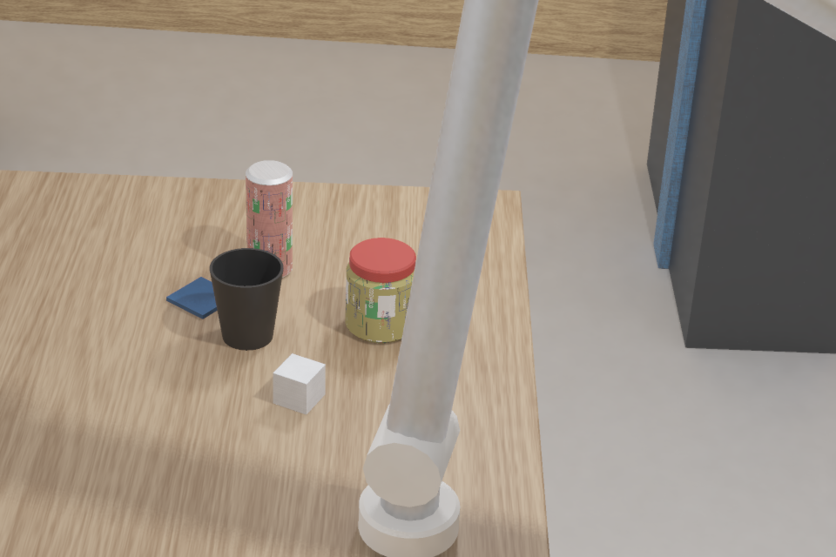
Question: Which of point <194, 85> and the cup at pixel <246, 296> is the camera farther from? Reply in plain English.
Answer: It's point <194, 85>.

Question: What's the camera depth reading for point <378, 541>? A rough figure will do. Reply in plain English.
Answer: Around 1.6 m.

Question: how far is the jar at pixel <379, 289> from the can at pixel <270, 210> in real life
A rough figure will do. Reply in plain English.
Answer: It's about 0.2 m.

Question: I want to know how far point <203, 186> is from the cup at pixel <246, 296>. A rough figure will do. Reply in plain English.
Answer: I'd say 0.4 m.

